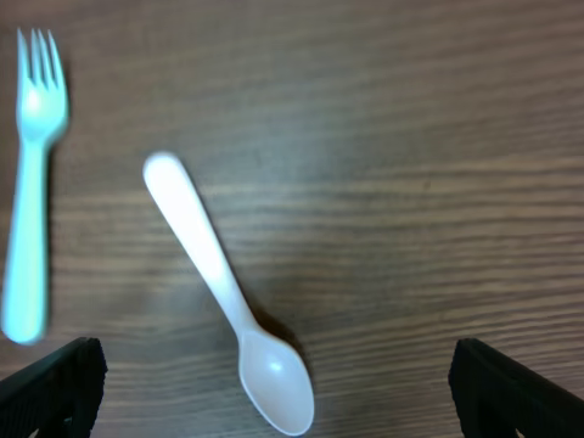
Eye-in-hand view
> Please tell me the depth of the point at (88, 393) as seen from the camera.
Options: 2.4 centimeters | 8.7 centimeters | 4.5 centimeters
8.7 centimeters
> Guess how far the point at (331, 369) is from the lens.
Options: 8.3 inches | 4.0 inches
8.3 inches
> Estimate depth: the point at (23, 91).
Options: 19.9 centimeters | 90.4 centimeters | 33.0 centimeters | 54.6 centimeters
19.9 centimeters
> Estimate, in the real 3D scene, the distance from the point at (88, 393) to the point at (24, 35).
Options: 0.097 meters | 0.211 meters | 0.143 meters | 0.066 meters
0.211 meters
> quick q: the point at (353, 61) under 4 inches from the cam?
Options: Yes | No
No
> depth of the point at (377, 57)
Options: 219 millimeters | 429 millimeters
219 millimeters
